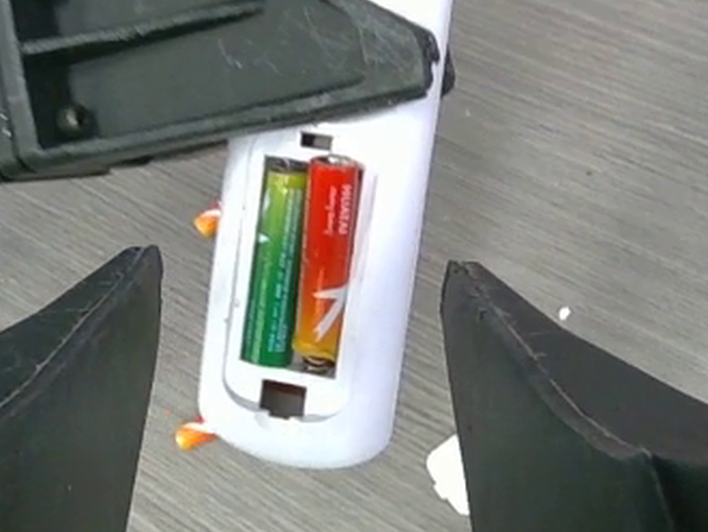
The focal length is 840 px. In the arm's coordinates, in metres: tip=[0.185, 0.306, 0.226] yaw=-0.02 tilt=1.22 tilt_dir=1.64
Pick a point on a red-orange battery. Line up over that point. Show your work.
Red-orange battery: pixel (333, 176)
Going straight down, the gripper lands at: (330, 302)
Offset right in the picture ≈ 0.004 m
Offset up in the picture ≈ 0.023 m
Picture right, in the arm's axes = (cos(yaw), sin(yaw)) = (cos(-0.02), sin(-0.02)) = (1.000, -0.020)
Picture up, in the arm's axes = (-sin(yaw), cos(yaw)) = (0.020, 1.000)
Move = offset right × picture right + offset up × picture up = 0.004 × (1.000, -0.020) + 0.023 × (0.020, 1.000) = (0.004, 0.023) m
Target = tip + move = (0.185, 0.306) + (0.004, 0.023) = (0.189, 0.329) m
Length of the move = √(0.004² + 0.023²) = 0.023 m
Lined up before moving (within 0.02 m)? 0.023 ≥ 0.02, so no
